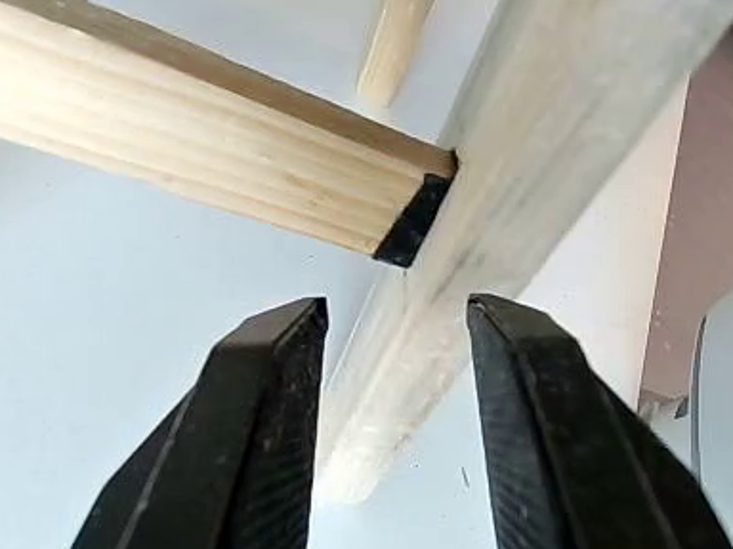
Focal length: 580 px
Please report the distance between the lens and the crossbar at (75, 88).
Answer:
90 millimetres
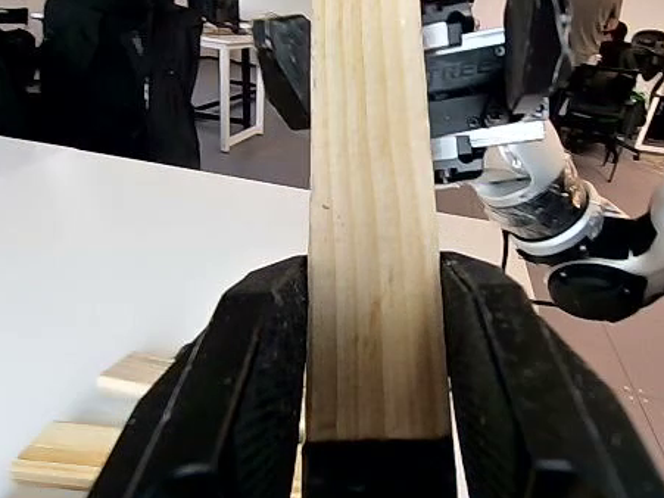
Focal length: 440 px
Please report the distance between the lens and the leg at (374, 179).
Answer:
98 millimetres
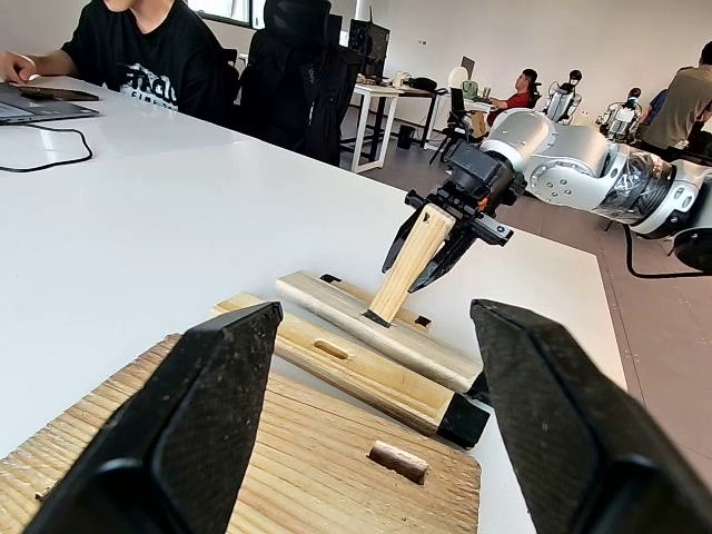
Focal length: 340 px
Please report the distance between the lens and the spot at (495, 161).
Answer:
248 millimetres
